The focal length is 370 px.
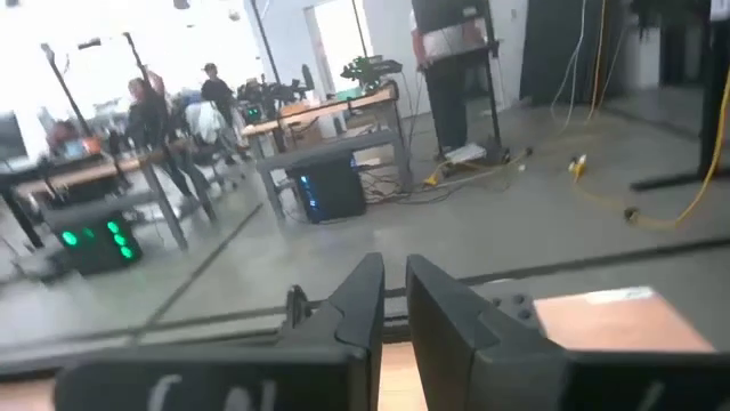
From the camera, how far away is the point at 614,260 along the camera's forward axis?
175.5 cm

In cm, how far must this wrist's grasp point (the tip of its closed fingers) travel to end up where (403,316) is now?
27.3

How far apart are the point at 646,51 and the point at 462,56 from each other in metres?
2.337

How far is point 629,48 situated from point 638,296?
4.624 m

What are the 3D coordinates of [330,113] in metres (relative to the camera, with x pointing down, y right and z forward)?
(-0.724, -0.269, 2.948)

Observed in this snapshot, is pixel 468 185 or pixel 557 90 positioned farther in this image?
pixel 557 90

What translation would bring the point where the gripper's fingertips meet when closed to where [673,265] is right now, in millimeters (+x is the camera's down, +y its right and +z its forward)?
(255, 1374, 1519)

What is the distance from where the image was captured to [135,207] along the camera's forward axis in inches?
129.46

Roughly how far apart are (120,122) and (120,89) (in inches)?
11.61

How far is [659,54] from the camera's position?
381.1 centimetres

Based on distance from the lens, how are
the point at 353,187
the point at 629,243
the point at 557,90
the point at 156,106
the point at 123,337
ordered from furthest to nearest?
the point at 557,90, the point at 156,106, the point at 353,187, the point at 123,337, the point at 629,243

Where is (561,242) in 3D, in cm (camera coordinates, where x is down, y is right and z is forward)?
(20.9, 107.9, 199.6)

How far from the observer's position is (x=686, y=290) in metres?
1.485

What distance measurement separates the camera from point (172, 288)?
2.659 metres

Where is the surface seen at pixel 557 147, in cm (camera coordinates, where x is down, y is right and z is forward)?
(-51.4, 176.6, 334.4)

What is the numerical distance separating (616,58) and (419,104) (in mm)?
2208

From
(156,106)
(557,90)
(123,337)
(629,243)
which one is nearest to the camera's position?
(629,243)

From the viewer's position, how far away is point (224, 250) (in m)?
3.080

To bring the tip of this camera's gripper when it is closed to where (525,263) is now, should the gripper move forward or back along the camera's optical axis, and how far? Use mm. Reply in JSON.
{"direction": "forward", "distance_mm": 1796}

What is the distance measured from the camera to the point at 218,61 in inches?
138.69

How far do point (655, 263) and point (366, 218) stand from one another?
6.100 ft

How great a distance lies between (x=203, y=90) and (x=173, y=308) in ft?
7.144

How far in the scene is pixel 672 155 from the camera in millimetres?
2608

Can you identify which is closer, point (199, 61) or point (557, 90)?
point (199, 61)

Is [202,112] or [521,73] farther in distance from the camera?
[521,73]

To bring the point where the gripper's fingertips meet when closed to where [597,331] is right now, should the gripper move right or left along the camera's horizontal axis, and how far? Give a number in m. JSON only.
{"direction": "right", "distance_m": 0.179}

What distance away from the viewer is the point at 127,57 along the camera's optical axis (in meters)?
3.278
